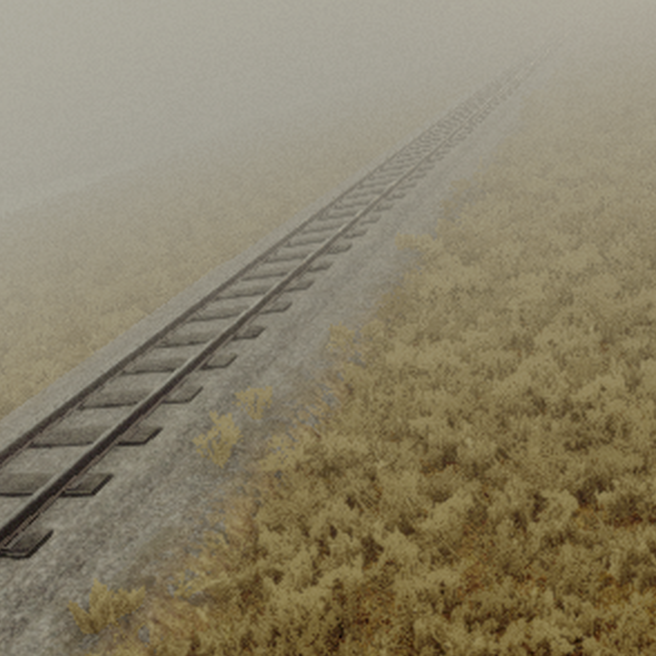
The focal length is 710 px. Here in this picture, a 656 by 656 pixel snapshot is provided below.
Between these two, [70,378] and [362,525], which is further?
[70,378]

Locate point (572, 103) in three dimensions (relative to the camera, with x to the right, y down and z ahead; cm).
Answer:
(920, -826, 2800)

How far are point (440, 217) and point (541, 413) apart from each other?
9.53 m

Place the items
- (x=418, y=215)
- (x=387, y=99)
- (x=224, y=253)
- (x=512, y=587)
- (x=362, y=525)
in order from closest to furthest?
1. (x=512, y=587)
2. (x=362, y=525)
3. (x=418, y=215)
4. (x=224, y=253)
5. (x=387, y=99)

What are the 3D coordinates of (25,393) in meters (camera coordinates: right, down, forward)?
(-5.49, 1.24, 12.99)

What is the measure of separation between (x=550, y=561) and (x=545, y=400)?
2.63 meters

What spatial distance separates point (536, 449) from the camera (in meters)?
6.64

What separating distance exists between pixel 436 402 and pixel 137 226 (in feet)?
72.6

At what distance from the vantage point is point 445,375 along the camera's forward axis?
32.4 ft

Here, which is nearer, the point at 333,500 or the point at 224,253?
the point at 333,500

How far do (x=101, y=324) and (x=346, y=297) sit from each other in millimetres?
6479

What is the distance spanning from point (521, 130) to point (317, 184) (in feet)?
24.1

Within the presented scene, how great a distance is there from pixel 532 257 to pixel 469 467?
20.0 ft

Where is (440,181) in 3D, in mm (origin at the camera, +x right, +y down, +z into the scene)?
(3123, -3924, 20334)

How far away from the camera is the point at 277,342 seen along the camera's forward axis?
1143cm

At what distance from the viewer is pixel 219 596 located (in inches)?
263

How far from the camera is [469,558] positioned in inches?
256

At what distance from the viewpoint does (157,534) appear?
722cm

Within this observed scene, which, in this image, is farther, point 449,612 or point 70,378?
point 70,378

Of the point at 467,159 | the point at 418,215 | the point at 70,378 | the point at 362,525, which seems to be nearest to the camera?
the point at 362,525

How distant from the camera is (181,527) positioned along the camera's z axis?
23.9ft
